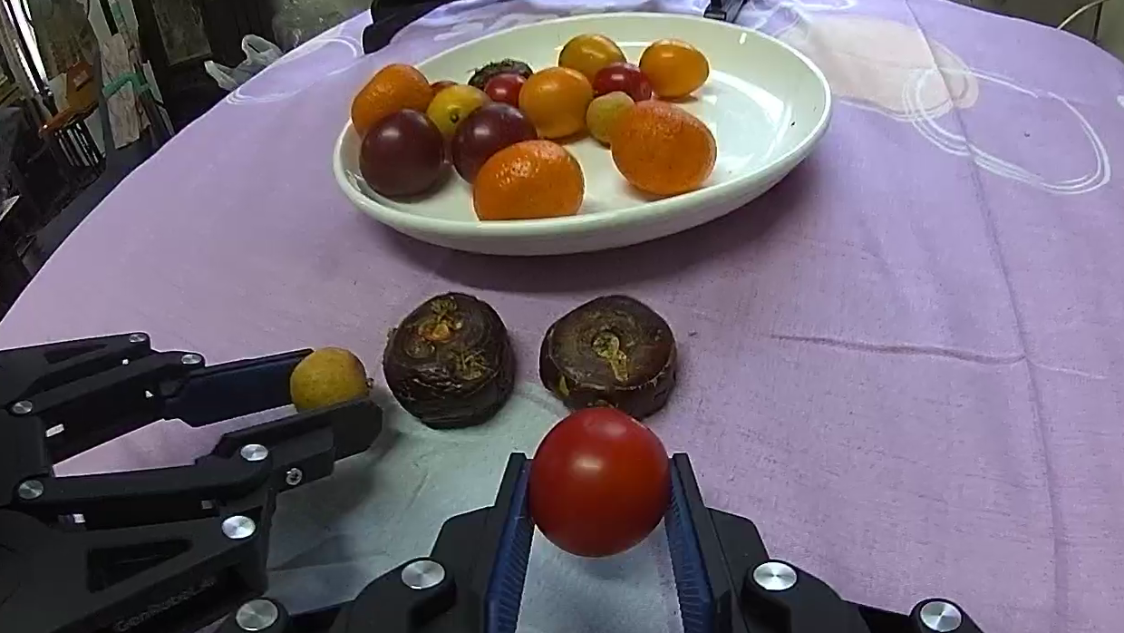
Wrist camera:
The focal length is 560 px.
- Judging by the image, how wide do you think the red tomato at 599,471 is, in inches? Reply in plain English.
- Edge to edge, the red tomato at 599,471 spans 1.1 inches.
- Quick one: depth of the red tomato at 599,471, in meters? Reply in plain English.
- The distance from the camera to the red tomato at 599,471 is 0.103 meters.
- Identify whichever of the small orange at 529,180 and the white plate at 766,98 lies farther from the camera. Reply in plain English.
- For the small orange at 529,180 versus the white plate at 766,98, the deeper object is the white plate.
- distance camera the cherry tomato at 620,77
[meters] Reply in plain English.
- The cherry tomato at 620,77 is at a depth of 0.270 meters.
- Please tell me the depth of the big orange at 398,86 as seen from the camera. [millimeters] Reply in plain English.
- The camera is separated from the big orange at 398,86 by 253 millimeters.
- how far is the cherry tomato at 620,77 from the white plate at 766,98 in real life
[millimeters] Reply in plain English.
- A straight line from the white plate at 766,98 to the cherry tomato at 620,77 would be 82 millimeters long.
